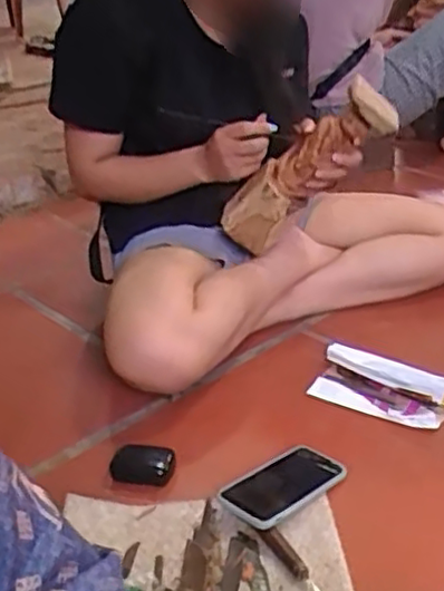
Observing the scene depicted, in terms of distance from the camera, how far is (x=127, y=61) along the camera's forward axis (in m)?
1.105

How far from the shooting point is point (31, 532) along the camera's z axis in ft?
0.924

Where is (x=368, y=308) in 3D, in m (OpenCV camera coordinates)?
(0.244, 0.022, 1.189)

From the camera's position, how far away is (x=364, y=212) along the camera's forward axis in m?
1.240

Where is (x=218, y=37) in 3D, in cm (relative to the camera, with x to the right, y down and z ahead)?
(-0.2, -38.7, 115.4)

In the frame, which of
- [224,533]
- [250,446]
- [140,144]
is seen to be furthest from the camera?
[140,144]

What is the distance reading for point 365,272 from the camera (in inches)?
47.71

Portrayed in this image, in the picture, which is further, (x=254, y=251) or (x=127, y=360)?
(x=254, y=251)

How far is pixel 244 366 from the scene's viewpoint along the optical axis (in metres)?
1.081

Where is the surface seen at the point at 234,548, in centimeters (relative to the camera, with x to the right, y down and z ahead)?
(1.4, 27.6, 77.0)

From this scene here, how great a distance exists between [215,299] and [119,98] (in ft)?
1.155

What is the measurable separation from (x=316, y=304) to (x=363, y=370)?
0.639 ft

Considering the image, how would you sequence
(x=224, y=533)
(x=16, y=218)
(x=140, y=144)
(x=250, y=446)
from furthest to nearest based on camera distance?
(x=16, y=218)
(x=140, y=144)
(x=250, y=446)
(x=224, y=533)

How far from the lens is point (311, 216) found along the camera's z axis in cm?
125.3

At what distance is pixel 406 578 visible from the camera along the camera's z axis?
33.10 inches

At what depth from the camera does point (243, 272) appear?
1.101m

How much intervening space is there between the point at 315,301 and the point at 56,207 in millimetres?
725

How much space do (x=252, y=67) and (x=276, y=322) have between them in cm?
39.9

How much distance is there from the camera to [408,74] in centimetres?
160.2

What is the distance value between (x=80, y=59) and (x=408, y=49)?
2.522 ft

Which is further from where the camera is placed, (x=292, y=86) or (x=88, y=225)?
(x=88, y=225)

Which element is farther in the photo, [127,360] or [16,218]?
[16,218]

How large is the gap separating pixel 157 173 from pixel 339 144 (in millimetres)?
278
